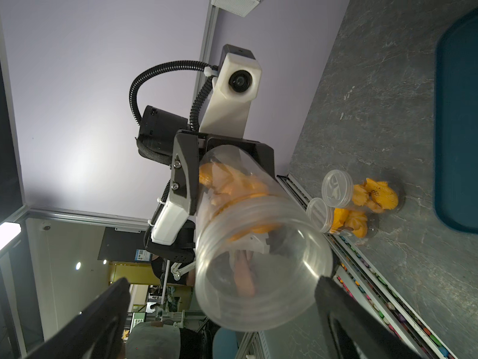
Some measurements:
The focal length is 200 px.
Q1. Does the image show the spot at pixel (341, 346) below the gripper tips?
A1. yes

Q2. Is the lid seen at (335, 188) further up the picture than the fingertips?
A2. yes

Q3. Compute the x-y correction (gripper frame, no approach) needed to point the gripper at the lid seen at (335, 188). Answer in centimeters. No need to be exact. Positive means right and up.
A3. [20, -9]

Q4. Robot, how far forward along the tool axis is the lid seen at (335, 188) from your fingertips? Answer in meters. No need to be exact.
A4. 0.25

